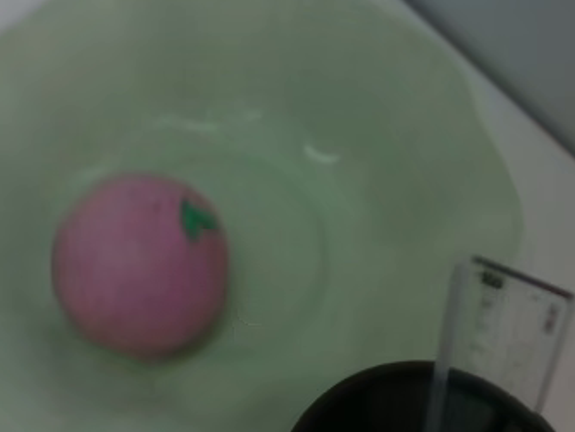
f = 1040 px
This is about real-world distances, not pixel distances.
- What's the spatial distance between point 431,262 and point 276,135?
- Best guess: 3.5 inches.
- How far does point 284,93 lie from the point of view of this shot?
- Looks like 17.1 inches.
- Camera-to-point 274,98 range?
- It's roughly 17.1 inches from the lens.
- Say the depth of point 112,257.
- Approximately 13.9 inches.
- Determine whether point 276,135 is positioned at a distance of less than 9 inches from the camera. Return a boolean.
- false
- Distance of point 431,262 from the lens?
- Maybe 15.6 inches.
- Judge whether point 219,374 lies more than 40 inches away from the camera. Return a boolean.
- false
- Estimate how far from the lens point 123,197 is.
- I'd estimate 14.2 inches.
